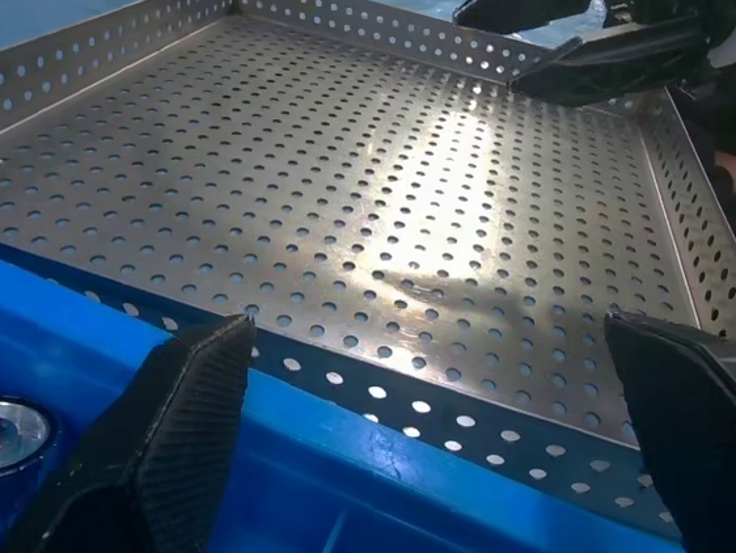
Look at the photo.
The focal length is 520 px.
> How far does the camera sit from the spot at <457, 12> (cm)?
26.6
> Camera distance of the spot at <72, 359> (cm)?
12.9
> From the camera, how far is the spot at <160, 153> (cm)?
30.7
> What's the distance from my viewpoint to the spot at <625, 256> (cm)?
30.2
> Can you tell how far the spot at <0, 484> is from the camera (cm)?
12.4
